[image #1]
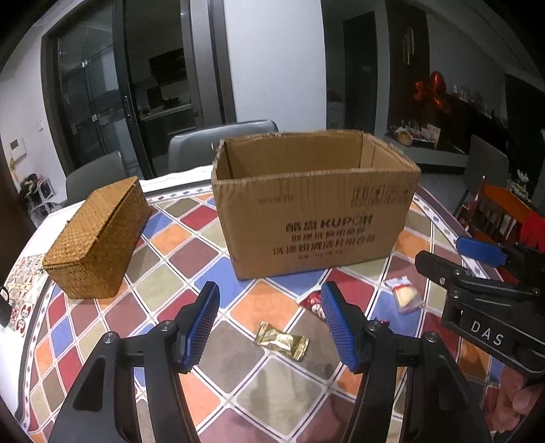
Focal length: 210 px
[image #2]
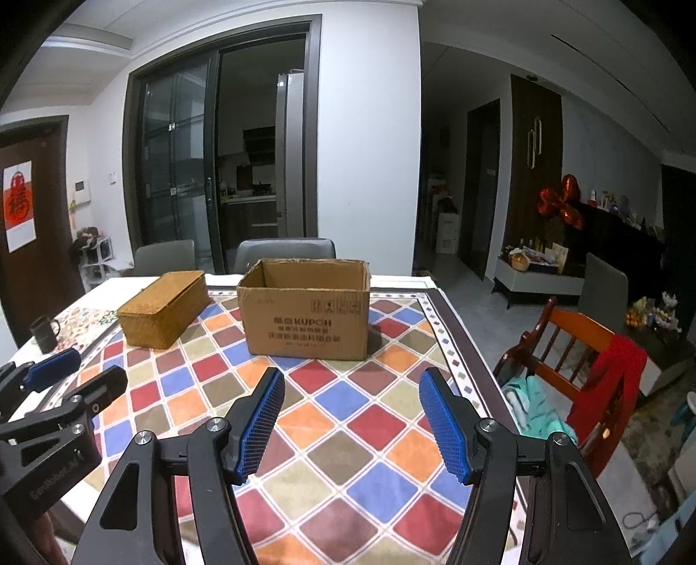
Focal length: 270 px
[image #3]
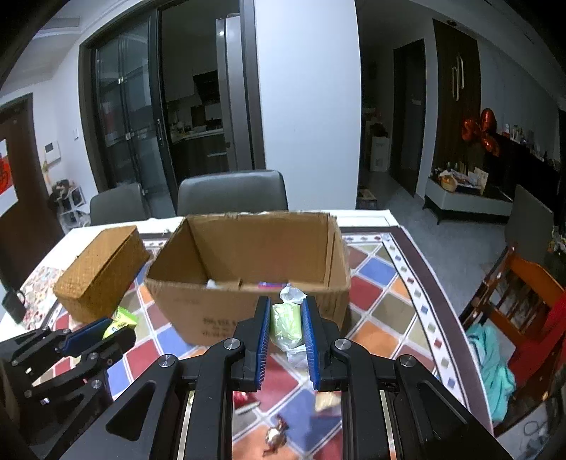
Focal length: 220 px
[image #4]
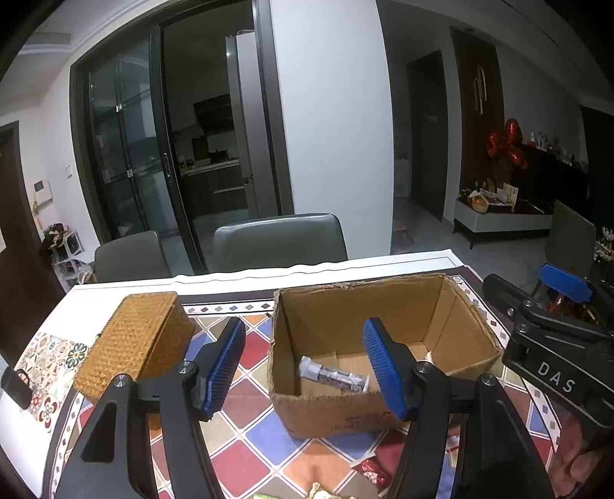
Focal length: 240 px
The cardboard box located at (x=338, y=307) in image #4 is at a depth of 12 inches.
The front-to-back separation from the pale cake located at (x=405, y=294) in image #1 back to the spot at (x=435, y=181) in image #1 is 67 inches.
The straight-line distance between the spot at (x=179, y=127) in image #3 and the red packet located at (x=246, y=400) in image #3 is 159 inches.
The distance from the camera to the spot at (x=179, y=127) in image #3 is 121 inches.
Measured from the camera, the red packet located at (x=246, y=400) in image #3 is 9 inches away.
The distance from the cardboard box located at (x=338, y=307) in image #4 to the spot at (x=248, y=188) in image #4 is 55 inches.
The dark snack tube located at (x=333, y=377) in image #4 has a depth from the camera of 12 inches.
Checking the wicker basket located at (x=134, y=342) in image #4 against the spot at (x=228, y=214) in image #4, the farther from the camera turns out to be the spot at (x=228, y=214) in image #4.
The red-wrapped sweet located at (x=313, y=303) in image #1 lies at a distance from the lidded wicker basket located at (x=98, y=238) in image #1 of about 13 inches.
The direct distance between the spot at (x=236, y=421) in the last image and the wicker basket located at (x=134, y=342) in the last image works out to 8 inches.
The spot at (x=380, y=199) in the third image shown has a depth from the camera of 94 inches.
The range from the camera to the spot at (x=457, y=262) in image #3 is 56 inches.
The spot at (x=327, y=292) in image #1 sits 4 inches from the camera.
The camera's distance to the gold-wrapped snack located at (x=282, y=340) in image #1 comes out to 8 inches.
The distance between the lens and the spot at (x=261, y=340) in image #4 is 16 inches.
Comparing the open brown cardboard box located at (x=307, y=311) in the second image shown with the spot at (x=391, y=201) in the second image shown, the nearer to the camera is the open brown cardboard box located at (x=307, y=311) in the second image shown.
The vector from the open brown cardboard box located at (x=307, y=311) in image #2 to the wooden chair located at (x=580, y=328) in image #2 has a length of 27 inches.
